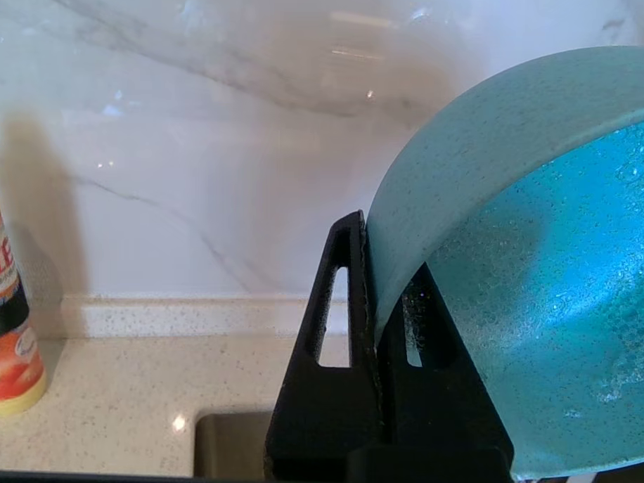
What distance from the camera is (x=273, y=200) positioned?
447 mm

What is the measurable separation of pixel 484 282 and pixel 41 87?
0.36 metres

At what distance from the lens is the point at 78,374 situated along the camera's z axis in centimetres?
42.1

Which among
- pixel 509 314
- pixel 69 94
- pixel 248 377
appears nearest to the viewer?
pixel 509 314

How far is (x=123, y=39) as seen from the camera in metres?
0.35

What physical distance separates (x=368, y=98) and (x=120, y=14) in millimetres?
206

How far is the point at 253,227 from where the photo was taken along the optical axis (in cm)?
46.0

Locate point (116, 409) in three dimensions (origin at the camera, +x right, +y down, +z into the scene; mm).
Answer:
(-185, 151, 402)

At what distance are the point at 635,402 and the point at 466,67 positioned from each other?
34.3cm

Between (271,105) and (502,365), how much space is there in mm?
308

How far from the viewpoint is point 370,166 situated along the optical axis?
444 millimetres

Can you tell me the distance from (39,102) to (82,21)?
74 millimetres

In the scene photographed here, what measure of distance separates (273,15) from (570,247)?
29.5cm

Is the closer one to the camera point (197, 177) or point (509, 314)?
point (509, 314)

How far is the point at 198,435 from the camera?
15.98 inches

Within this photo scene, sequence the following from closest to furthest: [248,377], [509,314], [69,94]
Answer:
[509,314] → [69,94] → [248,377]

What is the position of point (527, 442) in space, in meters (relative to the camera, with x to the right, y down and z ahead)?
(0.062, 0.061, 0.136)

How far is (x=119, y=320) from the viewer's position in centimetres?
46.5

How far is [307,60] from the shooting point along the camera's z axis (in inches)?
14.88

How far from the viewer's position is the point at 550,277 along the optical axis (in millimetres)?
152

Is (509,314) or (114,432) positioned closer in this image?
(509,314)

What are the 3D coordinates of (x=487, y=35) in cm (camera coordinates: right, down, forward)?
(14.3, -17.8, 39.6)

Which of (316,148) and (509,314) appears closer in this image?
(509,314)
